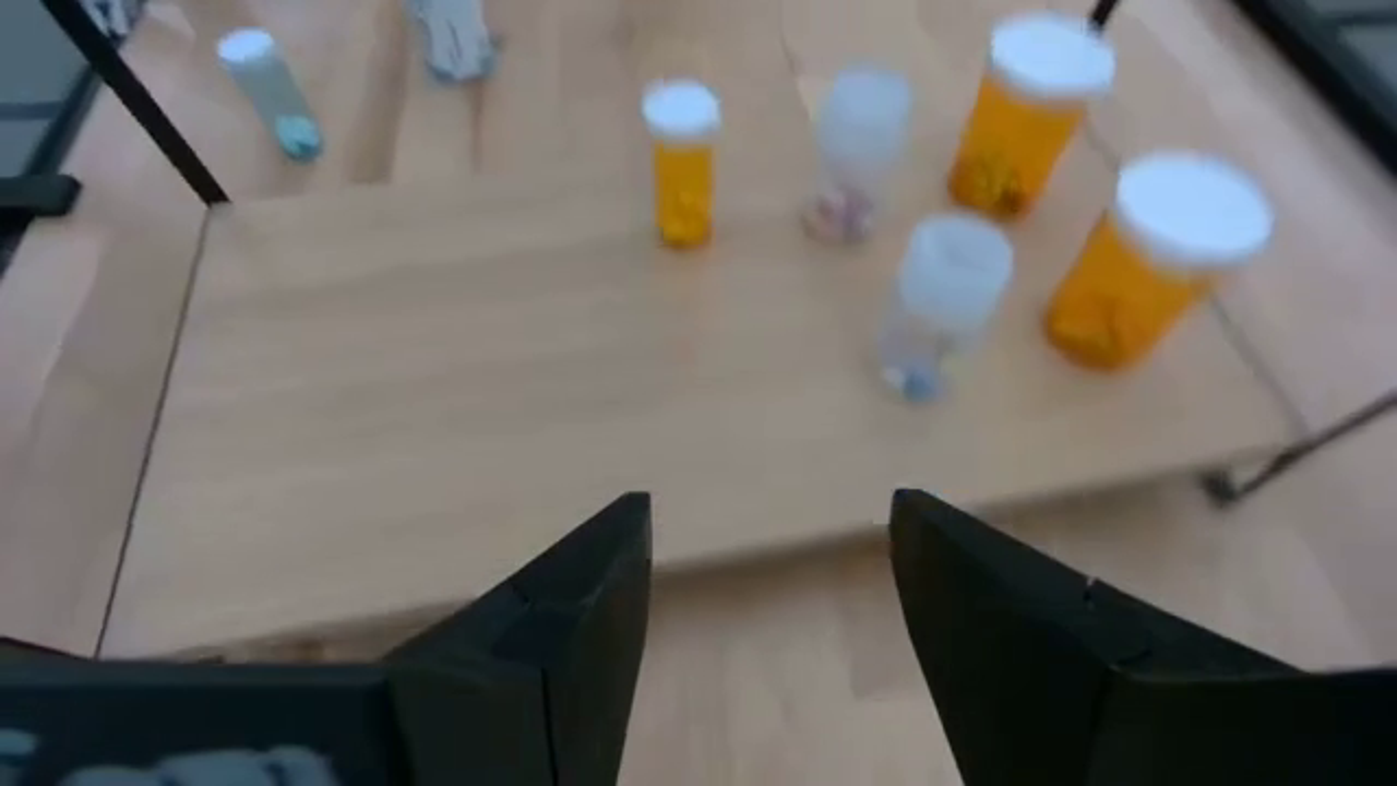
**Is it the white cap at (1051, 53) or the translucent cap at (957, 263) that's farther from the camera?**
The white cap.

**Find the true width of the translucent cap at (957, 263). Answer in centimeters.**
3.1 cm.

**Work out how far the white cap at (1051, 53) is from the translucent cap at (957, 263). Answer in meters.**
0.109 m.

